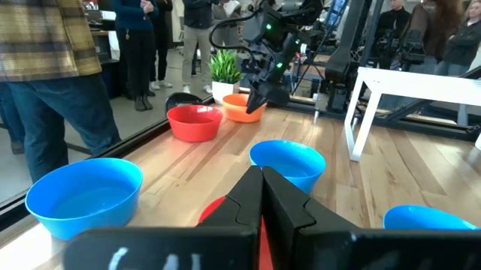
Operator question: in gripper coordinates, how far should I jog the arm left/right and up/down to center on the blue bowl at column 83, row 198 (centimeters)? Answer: Move the gripper 22.6 centimeters to the left and 13.3 centimeters down.
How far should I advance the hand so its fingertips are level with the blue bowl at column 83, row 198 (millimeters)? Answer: Around 181 millimeters forward.
